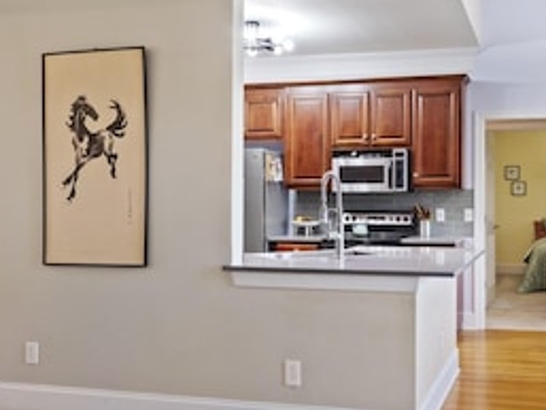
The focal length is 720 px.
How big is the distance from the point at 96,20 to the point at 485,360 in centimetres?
347

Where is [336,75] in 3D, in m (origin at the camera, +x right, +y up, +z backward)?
(0.63, 1.25, -6.80)

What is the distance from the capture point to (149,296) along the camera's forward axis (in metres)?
3.96

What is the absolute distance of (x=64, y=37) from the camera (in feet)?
13.5

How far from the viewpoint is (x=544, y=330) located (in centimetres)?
619

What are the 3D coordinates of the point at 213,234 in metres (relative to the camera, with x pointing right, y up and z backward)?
(-0.28, -0.15, -3.81)

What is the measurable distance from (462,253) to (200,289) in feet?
4.82

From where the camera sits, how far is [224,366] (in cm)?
380

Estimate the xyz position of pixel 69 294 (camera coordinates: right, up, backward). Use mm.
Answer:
(-1073, -473, -4171)

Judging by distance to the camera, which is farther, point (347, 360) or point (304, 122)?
point (304, 122)

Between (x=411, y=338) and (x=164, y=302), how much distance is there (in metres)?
1.33

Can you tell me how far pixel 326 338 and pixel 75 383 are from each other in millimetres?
1457

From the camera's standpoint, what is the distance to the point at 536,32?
5971 millimetres

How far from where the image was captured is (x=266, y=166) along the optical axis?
21.6 ft

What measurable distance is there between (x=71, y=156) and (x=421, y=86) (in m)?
3.41

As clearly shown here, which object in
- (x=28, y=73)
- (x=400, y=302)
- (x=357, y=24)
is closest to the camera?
(x=400, y=302)

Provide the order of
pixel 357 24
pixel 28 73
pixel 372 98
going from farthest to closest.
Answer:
1. pixel 372 98
2. pixel 357 24
3. pixel 28 73

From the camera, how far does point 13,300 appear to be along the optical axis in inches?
170

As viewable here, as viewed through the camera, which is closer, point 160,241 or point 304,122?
point 160,241

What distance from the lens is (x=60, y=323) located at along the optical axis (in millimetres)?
4201

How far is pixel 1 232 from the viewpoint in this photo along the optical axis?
4.35m

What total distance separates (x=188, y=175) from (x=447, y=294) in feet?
5.86

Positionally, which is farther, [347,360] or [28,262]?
[28,262]
